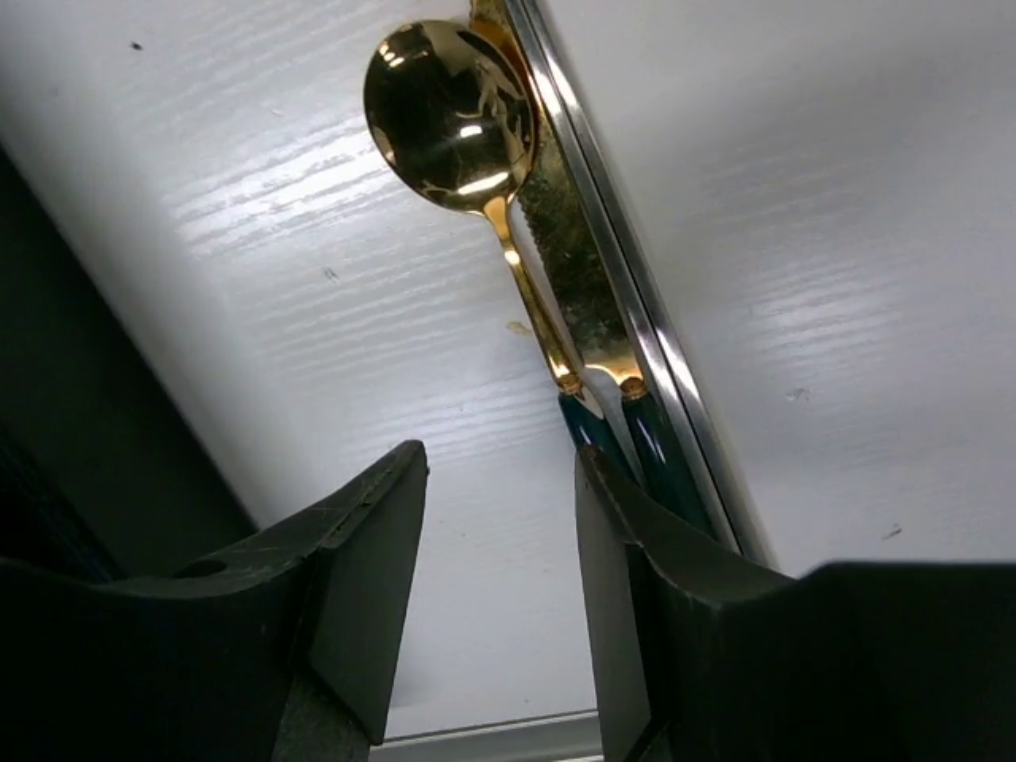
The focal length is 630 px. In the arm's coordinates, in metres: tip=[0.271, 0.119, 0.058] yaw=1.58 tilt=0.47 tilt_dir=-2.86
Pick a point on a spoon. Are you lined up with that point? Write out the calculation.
Spoon: pixel (450, 110)
Where the gripper would land: (523, 381)
Error right in the image ≈ -0.014 m
Error up in the image ≈ 0.076 m
Image right, in the arm's axes = (cos(yaw), sin(yaw)) = (cos(1.58), sin(1.58)) = (-0.009, 1.000)
Image up, in the arm's axes = (-sin(yaw), cos(yaw)) = (-1.000, -0.009)
Move = error right × image right + error up × image up = -0.014 × (-0.009, 1.000) + 0.076 × (-1.000, -0.009) = (-0.076, -0.015) m
Target = tip + move = (0.271, 0.119) + (-0.076, -0.015) = (0.195, 0.104) m
Distance to move = √((-0.076)² + (-0.015)²) = 0.077 m
Lined up (within 0.02 m)? 0.077 ≥ 0.02, so no
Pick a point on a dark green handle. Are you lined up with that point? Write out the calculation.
Dark green handle: pixel (672, 488)
Where the gripper would land: (523, 381)
Error right in the image ≈ 0.047 m
Error up in the image ≈ -0.031 m
Image right, in the arm's axes = (cos(yaw), sin(yaw)) = (cos(1.58), sin(1.58)) = (-0.009, 1.000)
Image up, in the arm's axes = (-sin(yaw), cos(yaw)) = (-1.000, -0.009)
Move = error right × image right + error up × image up = 0.047 × (-0.009, 1.000) + (-0.031) × (-1.000, -0.009) = (0.031, 0.047) m
Target = tip + move = (0.271, 0.119) + (0.031, 0.047) = (0.302, 0.166) m
Distance to move = √(0.031² + 0.047²) = 0.056 m
Lined up (within 0.02 m)? 0.056 ≥ 0.02, so no
